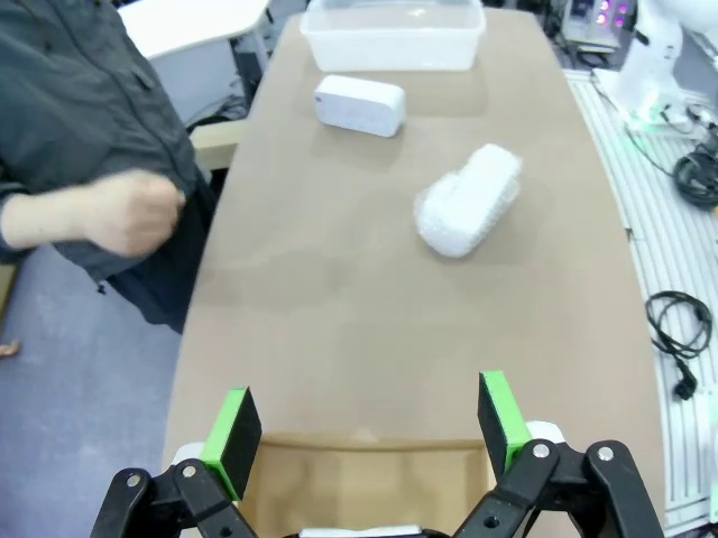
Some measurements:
Operator: depth of the loose wrapped clock at (470, 201)
[a] 88.9 cm
[b] 44.3 cm
[c] 22.0 cm
[d] 11.0 cm
Robot: [b]
Operator: Tell me the distance between the camera and pixel (406, 328).
[a] 46.7 cm
[b] 102.2 cm
[c] 223.9 cm
Robot: [a]
Operator: dist pixel (286, 66) to the bare clock at (359, 103)?
[a] 28.2 cm
[b] 15.4 cm
Robot: [a]
Operator: Estimate the camera's range to pixel (599, 386).
[a] 40.8 cm
[b] 18.8 cm
Robot: [a]
